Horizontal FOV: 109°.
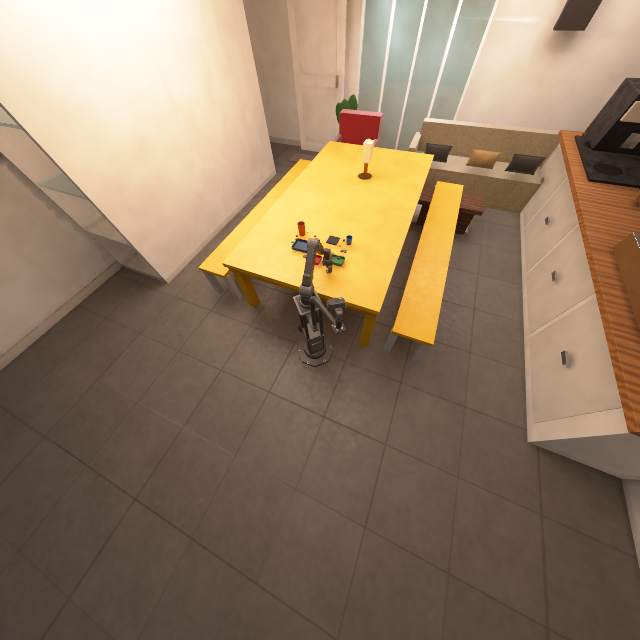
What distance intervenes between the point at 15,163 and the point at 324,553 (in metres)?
4.40

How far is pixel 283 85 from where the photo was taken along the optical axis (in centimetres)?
444.9

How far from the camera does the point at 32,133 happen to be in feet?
5.62

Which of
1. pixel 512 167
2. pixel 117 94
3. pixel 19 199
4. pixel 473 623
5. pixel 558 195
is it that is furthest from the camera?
pixel 512 167

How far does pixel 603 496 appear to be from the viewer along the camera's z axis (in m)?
1.77

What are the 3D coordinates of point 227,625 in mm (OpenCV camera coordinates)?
(-615, 2032, 1508)

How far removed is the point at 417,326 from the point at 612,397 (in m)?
1.24

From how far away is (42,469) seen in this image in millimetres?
2031

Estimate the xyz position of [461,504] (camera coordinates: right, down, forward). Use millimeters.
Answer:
(1110, 1448, 1779)

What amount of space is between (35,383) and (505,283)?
5.59 m

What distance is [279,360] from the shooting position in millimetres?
2477

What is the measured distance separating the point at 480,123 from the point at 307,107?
3.08 metres

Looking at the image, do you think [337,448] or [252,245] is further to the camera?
[252,245]

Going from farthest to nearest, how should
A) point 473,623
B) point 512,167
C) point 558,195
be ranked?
point 512,167 > point 558,195 > point 473,623

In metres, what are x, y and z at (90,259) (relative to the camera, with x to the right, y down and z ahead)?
(-3.050, -0.804, 3.013)

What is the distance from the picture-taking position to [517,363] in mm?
2345

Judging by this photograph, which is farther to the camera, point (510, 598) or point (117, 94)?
point (117, 94)

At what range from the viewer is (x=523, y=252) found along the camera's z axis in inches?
122.14

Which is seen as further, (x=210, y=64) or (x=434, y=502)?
(x=210, y=64)

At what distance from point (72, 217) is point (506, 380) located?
5104 millimetres

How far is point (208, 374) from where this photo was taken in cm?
242.9

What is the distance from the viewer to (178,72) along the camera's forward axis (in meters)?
2.46

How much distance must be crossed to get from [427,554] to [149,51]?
495.4 cm
